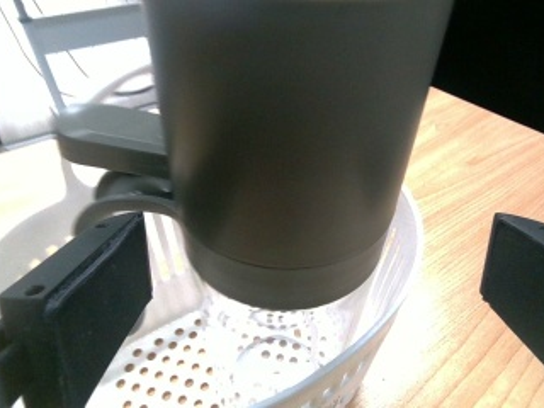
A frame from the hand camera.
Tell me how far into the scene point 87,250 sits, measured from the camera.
Estimated at 7.5 cm.
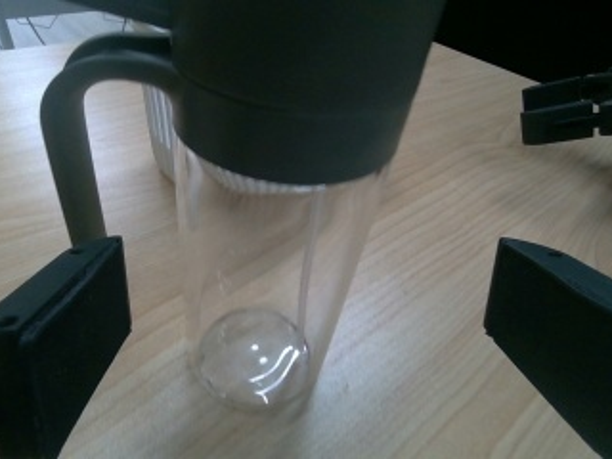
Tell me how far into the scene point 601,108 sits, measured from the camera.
Estimated at 27.6 cm.
